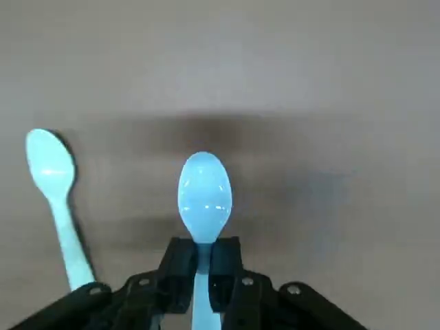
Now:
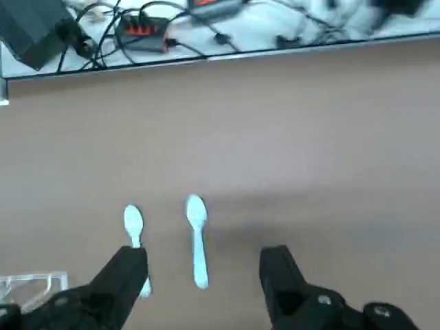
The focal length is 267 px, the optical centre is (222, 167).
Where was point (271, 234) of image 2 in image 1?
[366, 212]
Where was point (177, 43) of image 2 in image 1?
out of view
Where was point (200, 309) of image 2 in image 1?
out of view
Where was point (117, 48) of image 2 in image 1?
out of view
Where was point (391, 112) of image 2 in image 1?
out of view
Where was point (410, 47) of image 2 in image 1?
out of view
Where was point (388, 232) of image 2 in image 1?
out of view
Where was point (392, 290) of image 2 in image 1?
out of view
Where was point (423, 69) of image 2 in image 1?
out of view
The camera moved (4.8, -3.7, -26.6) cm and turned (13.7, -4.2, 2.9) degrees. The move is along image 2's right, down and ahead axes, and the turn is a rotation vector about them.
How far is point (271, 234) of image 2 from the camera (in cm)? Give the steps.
Match in image 1: (366, 212)
Lens distortion: small
Corrected for the turn = (366, 212) rotated by (-13.7, 4.2, -2.9) degrees = (408, 277)
Parallax in x = 408 - 271 = 137 px
Pixels from centre = 408 - 222 = 186 px
Depth = (focal length · move right - pixels from centre · move ahead) / parallax = (267 · 4.8 - 186 · (-26.6)) / 137 = (1281.6 - (-4947.6)) / 137 = 6229.2 / 137 = 45.5 cm
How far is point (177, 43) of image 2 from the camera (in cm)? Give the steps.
Match in image 1: out of view, so can't triangulate
Depth ≈ 46.5 cm
